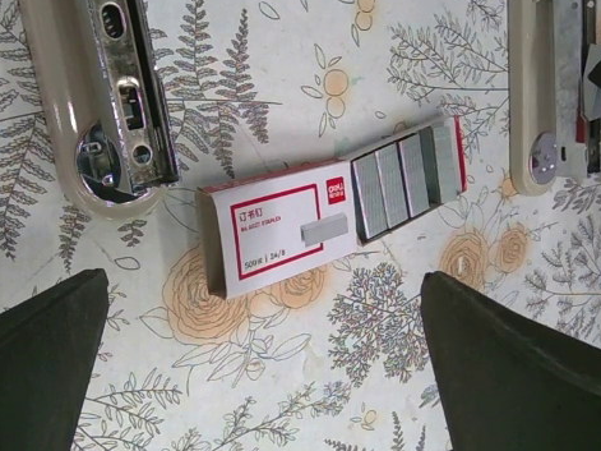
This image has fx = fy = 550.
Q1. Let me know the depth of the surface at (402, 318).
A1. around 27.4cm

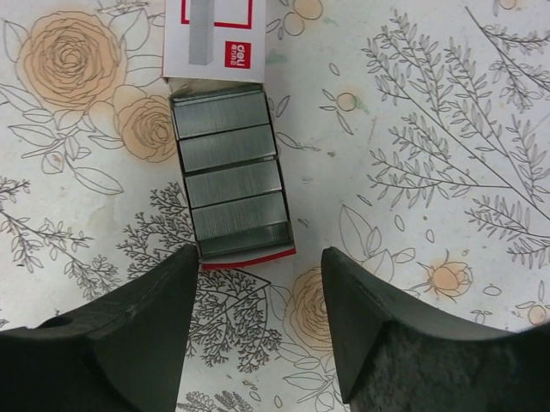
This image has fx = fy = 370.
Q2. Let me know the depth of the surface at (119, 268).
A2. around 14.8cm

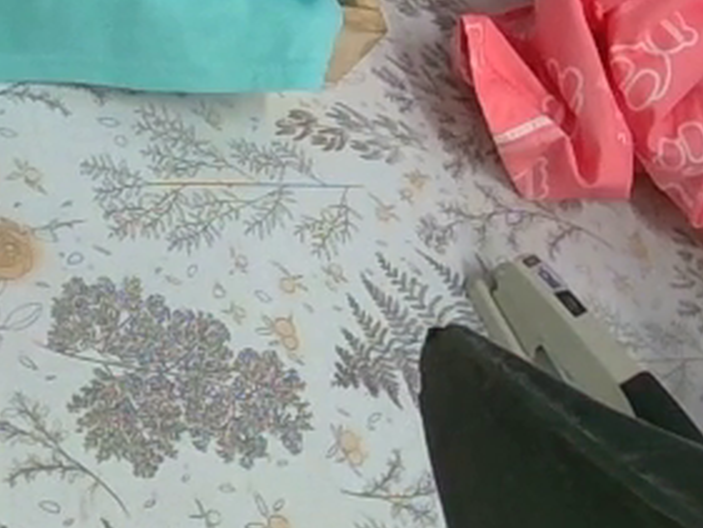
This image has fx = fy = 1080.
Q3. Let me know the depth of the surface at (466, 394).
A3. around 13.5cm

